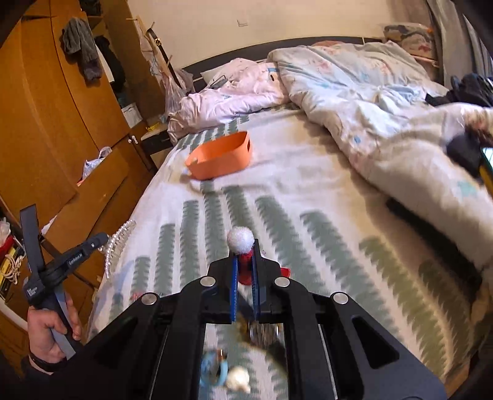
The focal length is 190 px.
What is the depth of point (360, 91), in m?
0.683
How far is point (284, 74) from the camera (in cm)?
89.7
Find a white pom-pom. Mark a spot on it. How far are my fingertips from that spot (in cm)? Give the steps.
Where the fingertips would meet: pixel (245, 249), depth ≈ 12.9 cm
White pom-pom: pixel (240, 236), depth ≈ 10.6 cm
Ahead = object depth - fingertip depth = 10.6 - 12.9 = -2.3 cm
Right of the fingertips ≈ -0.3 cm
Down from the fingertips ≈ -1.4 cm
Distance = √(ahead² + right² + down²) = √((-2.3)² + (-0.3)² + (-1.4)²) = 2.7 cm
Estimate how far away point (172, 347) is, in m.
0.043
